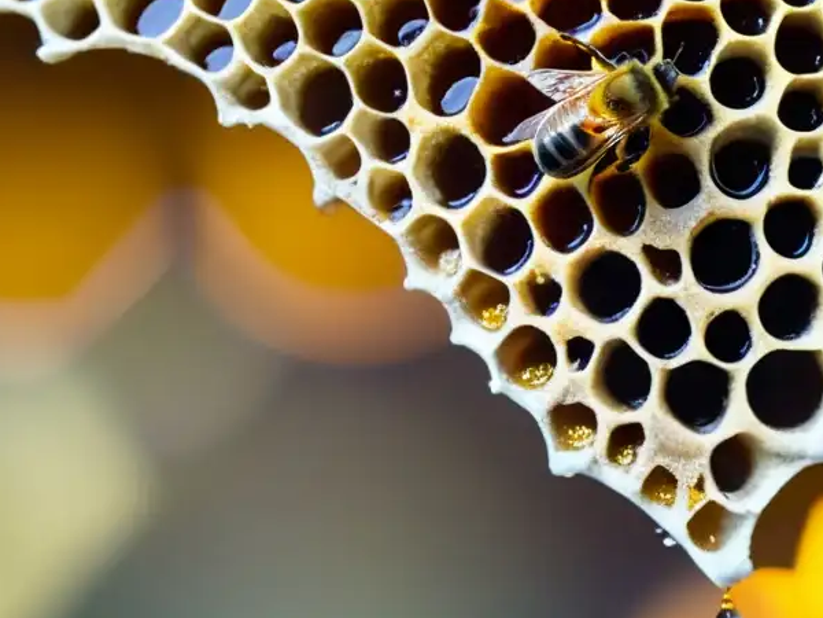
Question: How wide do my fingers need to spread to hold the honey bee? Measure in m.
Answer: Probably around 0.009 meters.

Question: Depth of the honey bee from the viewer? Measure in m.
Answer: The camera is 0.101 meters from the honey bee.

